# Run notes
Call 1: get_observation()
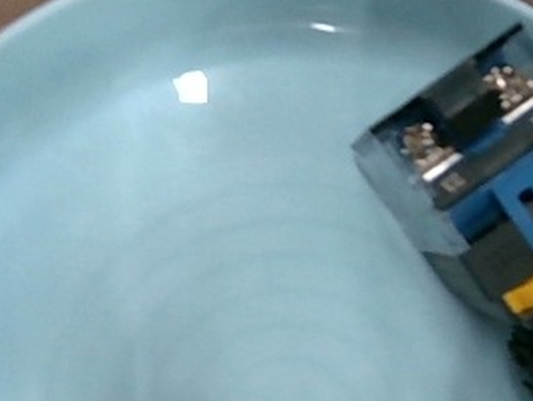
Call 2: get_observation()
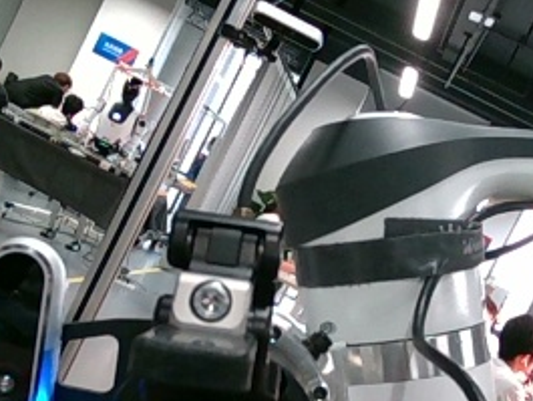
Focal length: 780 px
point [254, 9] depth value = 130.3 cm
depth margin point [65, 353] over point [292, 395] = 4.1 cm
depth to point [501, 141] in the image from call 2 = 33.5 cm
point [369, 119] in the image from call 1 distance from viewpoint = 15.7 cm
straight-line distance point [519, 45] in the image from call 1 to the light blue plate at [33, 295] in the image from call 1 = 10.5 cm
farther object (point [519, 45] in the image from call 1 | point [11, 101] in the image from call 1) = point [11, 101] in the image from call 1
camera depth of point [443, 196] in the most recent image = 32.6 cm
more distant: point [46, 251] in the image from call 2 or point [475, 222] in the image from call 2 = point [475, 222] in the image from call 2
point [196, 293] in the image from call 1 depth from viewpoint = 16.1 cm
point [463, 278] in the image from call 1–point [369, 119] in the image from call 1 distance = 4.1 cm
